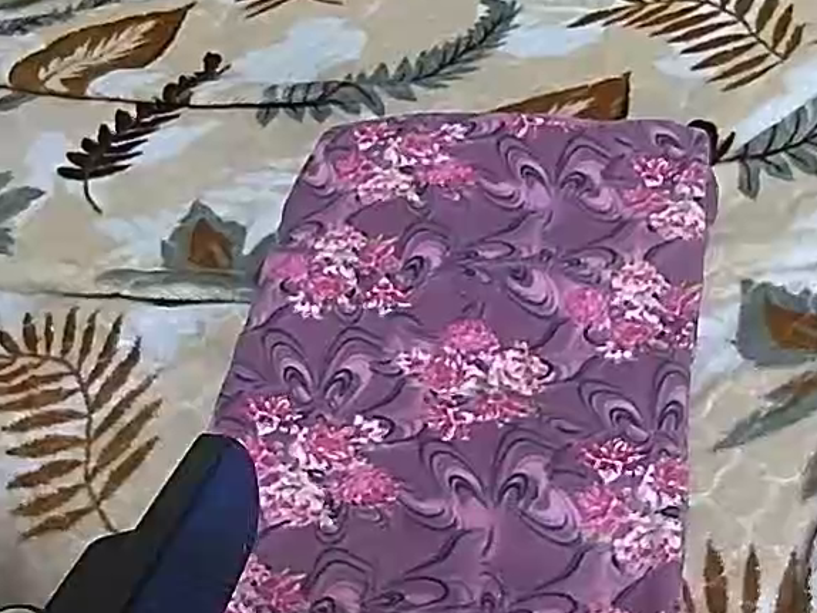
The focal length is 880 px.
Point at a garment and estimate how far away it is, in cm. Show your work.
Pixel: (453, 400)
Edges: (223, 386), (686, 416)
Apparent span = sqrt((686 - 223)^2 + (416 - 386)^2) = 464 px
True span: about 21.3 cm
Distance from the camera = focal length * true span / apparent span = 880 * 21.3 / 464 = 40.4 cm
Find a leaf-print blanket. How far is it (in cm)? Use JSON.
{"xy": [19, 219], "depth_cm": 54.6}
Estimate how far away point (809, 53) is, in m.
0.573
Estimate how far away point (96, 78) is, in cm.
65.4
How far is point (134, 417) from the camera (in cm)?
42.5
